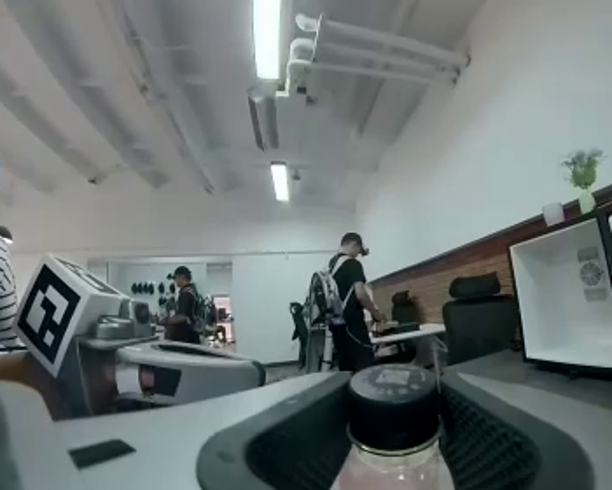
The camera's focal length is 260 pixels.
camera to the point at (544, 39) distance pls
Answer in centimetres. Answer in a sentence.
Looking through the camera, the point at (544, 39) is about 80.6 centimetres away.
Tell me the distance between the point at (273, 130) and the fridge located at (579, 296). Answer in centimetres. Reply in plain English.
Straight-line distance, the point at (273, 130) to the fridge located at (579, 296): 286.4 centimetres.
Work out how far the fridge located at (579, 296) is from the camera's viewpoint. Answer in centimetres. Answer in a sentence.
The camera is separated from the fridge located at (579, 296) by 60.0 centimetres.
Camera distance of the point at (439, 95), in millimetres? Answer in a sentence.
The camera sees the point at (439, 95) at a depth of 2017 millimetres.
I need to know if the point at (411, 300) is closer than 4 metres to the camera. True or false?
true
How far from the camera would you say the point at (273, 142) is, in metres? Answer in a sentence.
Looking through the camera, the point at (273, 142) is about 2.936 metres away.
